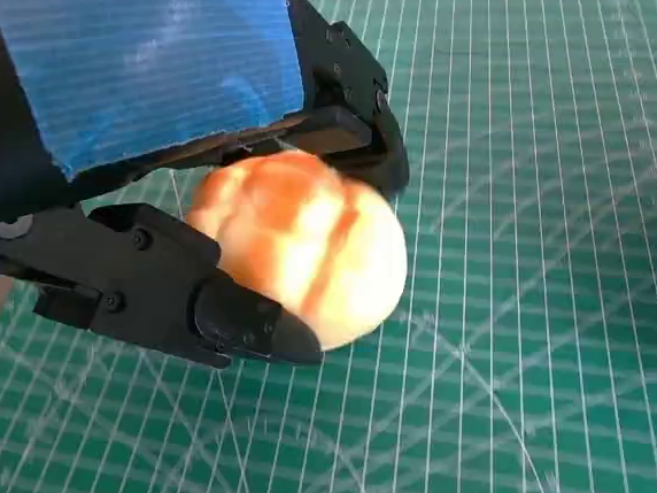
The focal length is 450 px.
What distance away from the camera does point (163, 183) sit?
0.207 meters

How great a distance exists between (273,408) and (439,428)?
0.055m

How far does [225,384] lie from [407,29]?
0.691 ft

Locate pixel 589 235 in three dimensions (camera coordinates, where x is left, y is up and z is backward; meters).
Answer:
(-0.103, 0.005, -0.179)

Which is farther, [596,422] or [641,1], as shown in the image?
[641,1]

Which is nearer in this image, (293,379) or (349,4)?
(293,379)

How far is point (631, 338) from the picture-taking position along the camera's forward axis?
0.518 ft

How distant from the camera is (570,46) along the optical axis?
0.236m

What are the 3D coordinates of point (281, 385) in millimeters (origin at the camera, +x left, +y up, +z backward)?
(16, -48, -156)

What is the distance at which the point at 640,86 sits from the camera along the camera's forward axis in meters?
0.218

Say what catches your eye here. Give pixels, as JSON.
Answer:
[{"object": "round bun", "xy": [303, 247]}]

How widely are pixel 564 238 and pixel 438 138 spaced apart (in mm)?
70

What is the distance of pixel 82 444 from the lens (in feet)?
0.492

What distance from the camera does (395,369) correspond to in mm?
157

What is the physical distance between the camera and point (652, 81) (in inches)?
8.65

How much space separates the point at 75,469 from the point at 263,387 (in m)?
0.067

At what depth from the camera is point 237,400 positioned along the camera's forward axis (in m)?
0.155
